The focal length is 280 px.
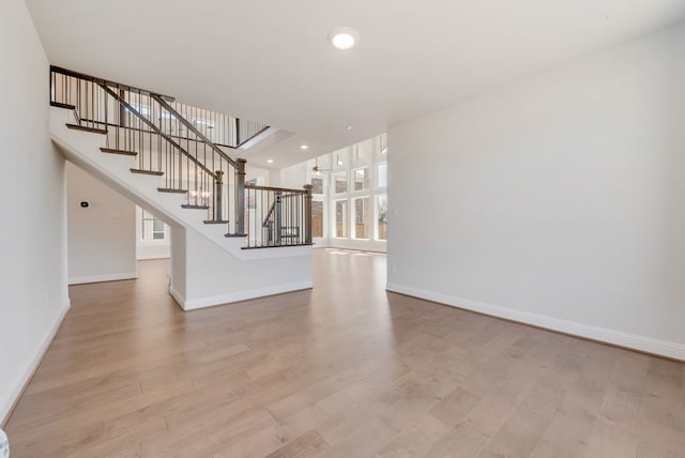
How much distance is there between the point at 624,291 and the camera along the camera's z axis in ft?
8.73

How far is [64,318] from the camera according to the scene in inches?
138

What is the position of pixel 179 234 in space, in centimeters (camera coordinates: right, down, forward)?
(-245, 9, 421)

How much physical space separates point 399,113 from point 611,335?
11.7 ft

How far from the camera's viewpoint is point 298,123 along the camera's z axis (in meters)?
4.58

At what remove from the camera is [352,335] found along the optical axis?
297 centimetres

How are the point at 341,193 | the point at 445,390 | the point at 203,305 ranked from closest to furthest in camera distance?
the point at 445,390 < the point at 203,305 < the point at 341,193

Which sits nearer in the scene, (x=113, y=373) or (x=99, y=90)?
(x=113, y=373)

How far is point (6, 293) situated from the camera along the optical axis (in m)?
1.79

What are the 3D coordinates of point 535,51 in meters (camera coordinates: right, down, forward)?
(1.85, -1.70, 2.70)

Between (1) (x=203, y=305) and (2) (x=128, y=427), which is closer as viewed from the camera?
(2) (x=128, y=427)

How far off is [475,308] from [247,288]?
3.29 m

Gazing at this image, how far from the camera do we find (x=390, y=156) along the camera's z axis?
4777 millimetres

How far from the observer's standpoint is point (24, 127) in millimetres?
2141

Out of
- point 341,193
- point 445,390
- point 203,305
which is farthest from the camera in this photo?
point 341,193

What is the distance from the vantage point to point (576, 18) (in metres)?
2.26

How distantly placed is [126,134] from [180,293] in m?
3.84

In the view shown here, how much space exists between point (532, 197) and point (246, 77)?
3.53 meters

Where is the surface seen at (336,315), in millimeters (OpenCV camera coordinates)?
(-76, 1109, 3621)

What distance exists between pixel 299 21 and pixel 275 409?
2.91m

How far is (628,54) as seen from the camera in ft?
8.54

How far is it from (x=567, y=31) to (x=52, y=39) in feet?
14.9

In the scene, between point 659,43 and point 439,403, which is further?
point 659,43
